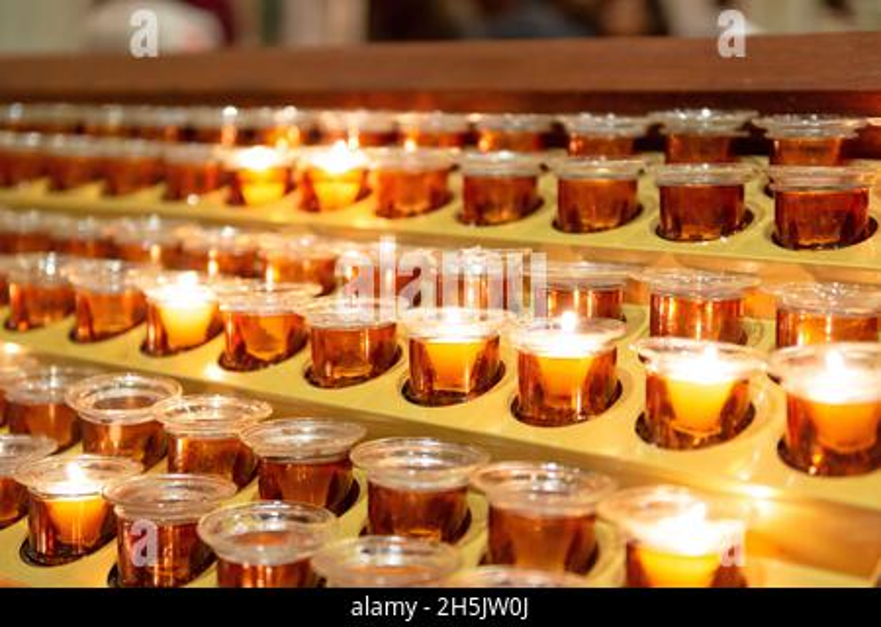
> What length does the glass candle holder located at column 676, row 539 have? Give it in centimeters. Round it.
My estimate is 7 cm.
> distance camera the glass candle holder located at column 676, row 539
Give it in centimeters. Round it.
90 cm or so.
